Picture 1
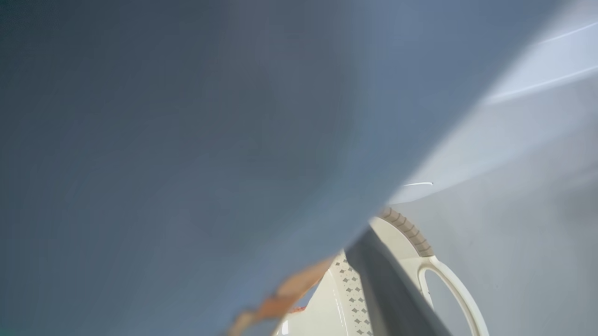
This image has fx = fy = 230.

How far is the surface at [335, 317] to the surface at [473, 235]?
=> 30.3 centimetres.
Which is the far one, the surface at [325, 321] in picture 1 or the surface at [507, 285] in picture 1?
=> The surface at [507, 285] in picture 1.
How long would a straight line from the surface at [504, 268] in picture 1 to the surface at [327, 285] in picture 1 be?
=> 35.8 centimetres.
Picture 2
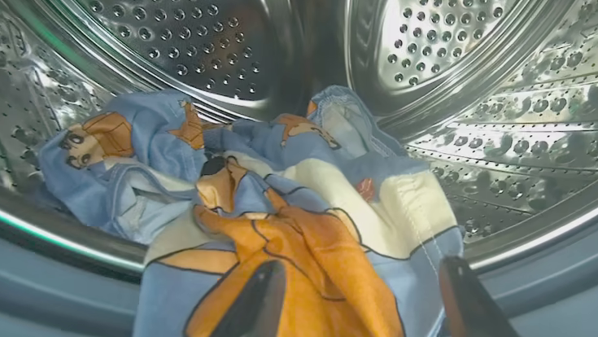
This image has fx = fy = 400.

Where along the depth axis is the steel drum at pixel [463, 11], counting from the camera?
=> 38.0 centimetres.
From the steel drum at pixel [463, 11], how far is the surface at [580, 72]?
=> 12.6 centimetres.
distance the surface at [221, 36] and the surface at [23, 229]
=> 29.8 centimetres.
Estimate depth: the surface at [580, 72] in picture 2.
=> 30.9 centimetres.
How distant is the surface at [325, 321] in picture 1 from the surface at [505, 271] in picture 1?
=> 36.5 centimetres.
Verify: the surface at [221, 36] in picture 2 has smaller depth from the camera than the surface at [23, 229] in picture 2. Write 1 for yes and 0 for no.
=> 0
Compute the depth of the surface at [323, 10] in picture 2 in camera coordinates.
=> 37.2 centimetres.
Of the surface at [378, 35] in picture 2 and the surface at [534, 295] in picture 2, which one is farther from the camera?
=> The surface at [378, 35] in picture 2.
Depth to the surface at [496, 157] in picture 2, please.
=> 33.8 centimetres.
